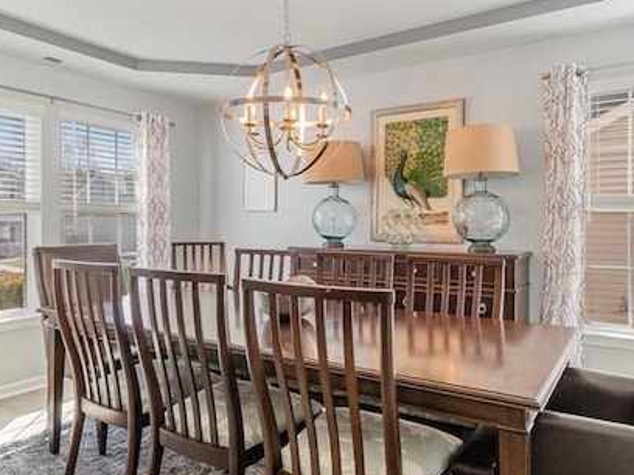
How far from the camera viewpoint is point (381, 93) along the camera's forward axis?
4006mm

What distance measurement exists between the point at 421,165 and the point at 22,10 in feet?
9.21

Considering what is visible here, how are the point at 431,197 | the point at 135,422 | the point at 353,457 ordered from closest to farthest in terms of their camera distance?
the point at 353,457, the point at 135,422, the point at 431,197

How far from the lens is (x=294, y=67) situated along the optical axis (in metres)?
2.12

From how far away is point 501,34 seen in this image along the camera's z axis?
10.6 feet

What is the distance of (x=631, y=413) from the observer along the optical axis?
6.09 feet

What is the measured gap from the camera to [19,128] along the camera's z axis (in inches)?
145

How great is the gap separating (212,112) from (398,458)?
4.34 m

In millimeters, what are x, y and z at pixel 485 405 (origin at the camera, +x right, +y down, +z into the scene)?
(452, 452, 1380)

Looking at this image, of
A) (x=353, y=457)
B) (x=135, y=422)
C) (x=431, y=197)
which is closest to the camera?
(x=353, y=457)

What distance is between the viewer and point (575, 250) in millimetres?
3150

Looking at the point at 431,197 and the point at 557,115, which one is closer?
the point at 557,115

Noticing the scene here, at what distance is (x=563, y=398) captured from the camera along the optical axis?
6.49 feet

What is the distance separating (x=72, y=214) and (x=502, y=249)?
10.9 feet

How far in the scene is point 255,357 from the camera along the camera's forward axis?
1.59 meters

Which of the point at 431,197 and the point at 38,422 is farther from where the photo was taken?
the point at 431,197

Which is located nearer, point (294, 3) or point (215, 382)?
point (215, 382)

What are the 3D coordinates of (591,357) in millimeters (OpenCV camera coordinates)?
(1724, 757, 3249)

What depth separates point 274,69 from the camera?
13.2 ft

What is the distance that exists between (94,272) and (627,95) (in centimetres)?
322

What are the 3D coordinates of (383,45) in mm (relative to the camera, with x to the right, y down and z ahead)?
(457, -1335, 3494)

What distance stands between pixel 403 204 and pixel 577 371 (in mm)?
2046

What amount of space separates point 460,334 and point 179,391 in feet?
3.68
